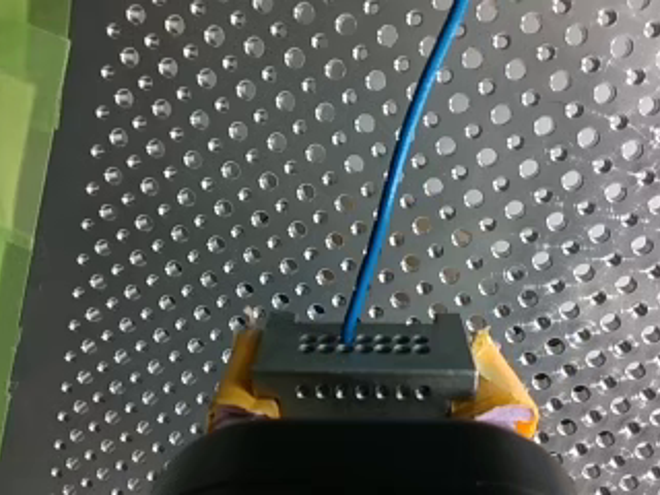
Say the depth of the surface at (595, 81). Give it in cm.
The camera is 27.3 centimetres from the surface at (595, 81).
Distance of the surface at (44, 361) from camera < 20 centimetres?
No
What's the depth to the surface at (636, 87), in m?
Close to 0.271 metres.
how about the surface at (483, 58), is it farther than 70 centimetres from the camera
No
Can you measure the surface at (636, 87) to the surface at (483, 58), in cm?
Somewhere around 6.8 centimetres.
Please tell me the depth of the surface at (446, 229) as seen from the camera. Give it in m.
0.302 metres from the camera.
